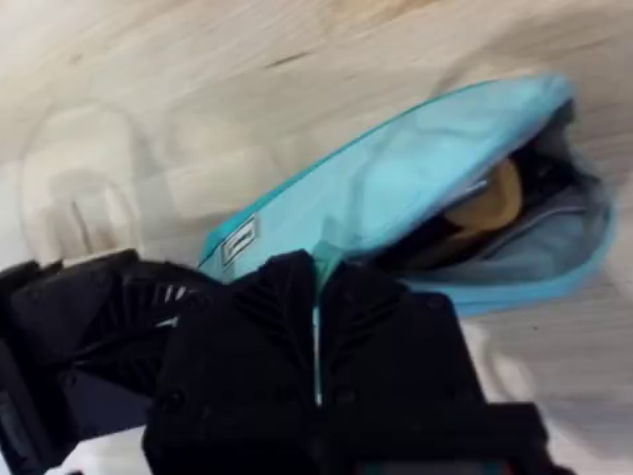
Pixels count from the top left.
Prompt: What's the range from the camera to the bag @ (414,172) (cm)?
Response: about 21.6 cm

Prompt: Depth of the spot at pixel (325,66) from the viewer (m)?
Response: about 0.292 m

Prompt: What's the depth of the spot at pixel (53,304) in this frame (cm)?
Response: about 23.5 cm

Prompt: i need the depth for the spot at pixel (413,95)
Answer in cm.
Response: about 27.6 cm

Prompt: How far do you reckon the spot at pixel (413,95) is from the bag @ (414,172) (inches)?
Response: about 3.2 in

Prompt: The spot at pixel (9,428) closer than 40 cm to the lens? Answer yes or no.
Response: yes

